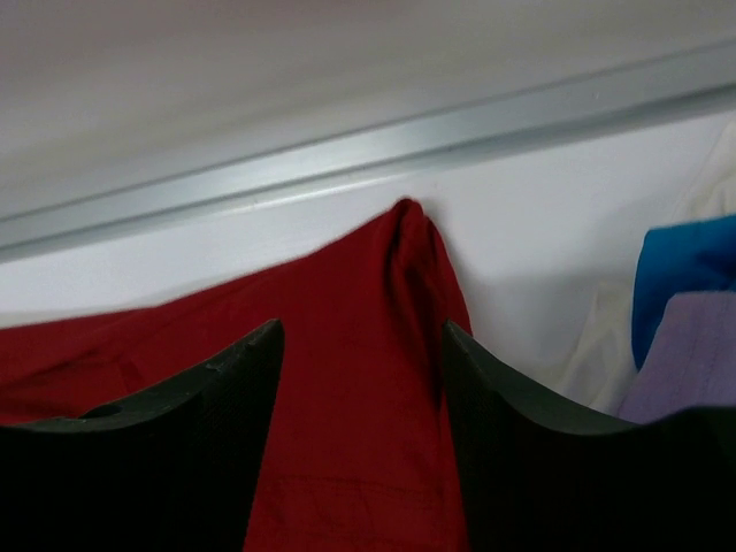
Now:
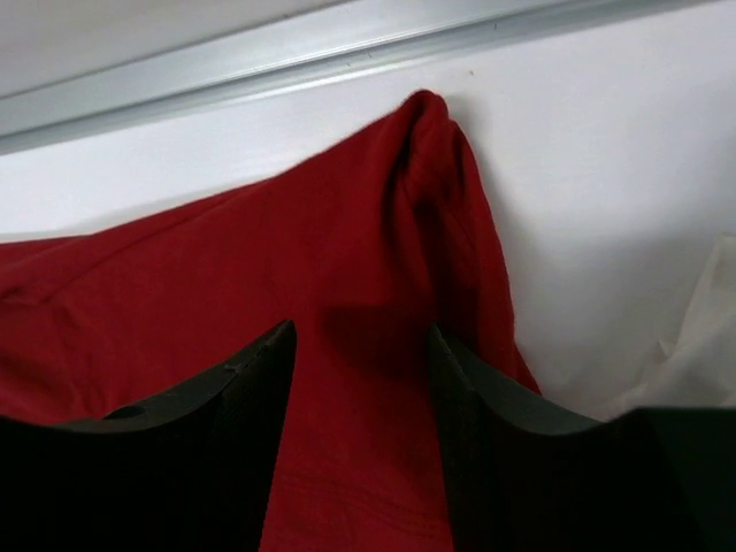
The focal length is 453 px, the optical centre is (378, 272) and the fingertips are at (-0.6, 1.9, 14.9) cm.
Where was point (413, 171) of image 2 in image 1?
[403, 250]
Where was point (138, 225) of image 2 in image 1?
[198, 296]
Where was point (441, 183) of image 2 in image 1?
[421, 256]
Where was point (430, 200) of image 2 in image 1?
[414, 268]
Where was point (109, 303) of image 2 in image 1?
[172, 356]
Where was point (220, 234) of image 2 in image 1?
[264, 299]
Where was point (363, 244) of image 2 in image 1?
[372, 301]
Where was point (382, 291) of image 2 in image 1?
[386, 333]
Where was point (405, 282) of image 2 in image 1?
[399, 324]
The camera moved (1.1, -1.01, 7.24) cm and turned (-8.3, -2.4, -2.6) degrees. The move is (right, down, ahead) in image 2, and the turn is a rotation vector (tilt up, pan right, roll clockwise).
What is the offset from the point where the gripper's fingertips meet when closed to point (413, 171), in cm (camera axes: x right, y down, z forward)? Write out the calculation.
Same point in image 1: (403, 250)
Lens distortion: small, but the shift is too small to rely on once the turn is undone
Estimated depth ≈ 15.0 cm
Right of the camera = (x - centre x) × depth / focal length = (413 - 378) × 15.0 / 453 = 1.2 cm
Down from the camera = (y - centre y) × depth / focal length = (171 - 272) × 15.0 / 453 = -3.3 cm
Offset = (right, down, depth) - fingertips = (1.2, -3.3, 15.0) - (-0.6, 1.9, 14.9) = (1.8, -5.2, 0.1) cm
Between the fingers? no
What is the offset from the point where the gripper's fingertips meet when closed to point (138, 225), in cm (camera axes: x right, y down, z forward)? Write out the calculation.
Same point in image 1: (198, 296)
Lens distortion: small
Corrected for the turn = (198, 296) rotated by (8.3, 2.4, 2.6) degrees = (220, 223)
Parallax in x = 220 - 138 = 82 px
Pixels from centre = 220 - 378 = -158 px
Depth = (focal length × move right - pixels from centre × move ahead) / parallax = (453 × 1.1 - (-158) × 7.24) / 82 = (498.3 - (-1143.92)) / 82 = 1642.22 / 82 = 20.0 cm
Right of the camera = (x - centre x) × depth / focal length = (138 - 378) × 20.0 / 453 = -10.6 cm
Down from the camera = (y - centre y) × depth / focal length = (225 - 272) × 20.0 / 453 = -2.1 cm
Offset = (right, down, depth) - fingertips = (-10.6, -2.1, 20.0) - (-0.6, 1.9, 14.9) = (-10.0, -4.0, 5.1) cm
Between the fingers? no
